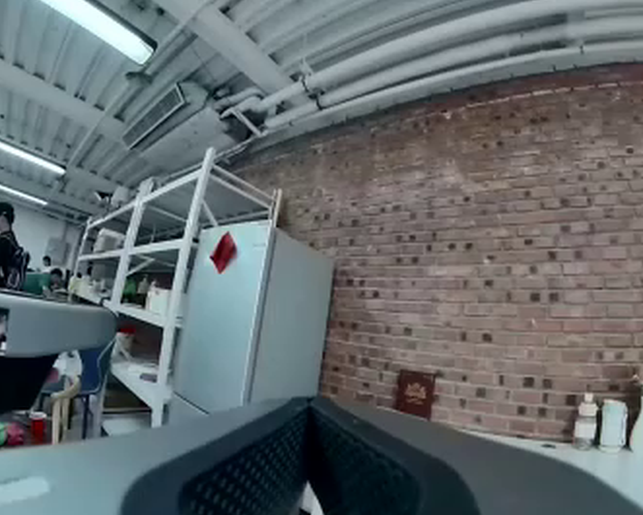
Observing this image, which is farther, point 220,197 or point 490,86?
point 220,197

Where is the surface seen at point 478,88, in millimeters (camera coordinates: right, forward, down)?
(894, 1413, -949)

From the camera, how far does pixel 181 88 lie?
1.926 metres

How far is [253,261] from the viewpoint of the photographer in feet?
3.824

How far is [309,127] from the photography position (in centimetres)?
212.0

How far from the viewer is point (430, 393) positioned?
117.2 centimetres

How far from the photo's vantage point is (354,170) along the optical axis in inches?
69.52

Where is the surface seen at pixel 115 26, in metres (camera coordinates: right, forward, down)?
(-1.162, 1.183, -1.316)

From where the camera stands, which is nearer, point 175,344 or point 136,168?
point 175,344

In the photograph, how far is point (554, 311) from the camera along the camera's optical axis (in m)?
0.997

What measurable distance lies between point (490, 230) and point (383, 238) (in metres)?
0.534

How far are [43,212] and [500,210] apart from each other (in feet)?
24.073

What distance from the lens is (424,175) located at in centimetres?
148.5

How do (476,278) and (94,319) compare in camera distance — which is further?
(476,278)

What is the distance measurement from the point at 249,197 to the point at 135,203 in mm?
1127

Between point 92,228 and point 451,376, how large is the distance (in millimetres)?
4025

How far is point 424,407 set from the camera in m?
1.158

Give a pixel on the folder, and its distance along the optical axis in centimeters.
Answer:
(418, 393), 119.2 centimeters
